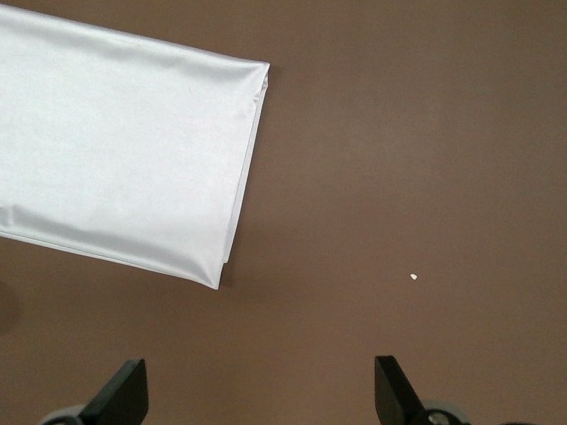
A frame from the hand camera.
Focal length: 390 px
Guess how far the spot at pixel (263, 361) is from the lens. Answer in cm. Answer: 62.1
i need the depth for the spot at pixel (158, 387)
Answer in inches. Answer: 25.0
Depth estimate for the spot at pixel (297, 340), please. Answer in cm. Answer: 61.5
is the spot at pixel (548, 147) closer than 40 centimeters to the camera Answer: No.
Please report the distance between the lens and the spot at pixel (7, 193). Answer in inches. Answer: 24.2
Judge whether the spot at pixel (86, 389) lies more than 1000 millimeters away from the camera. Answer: No.
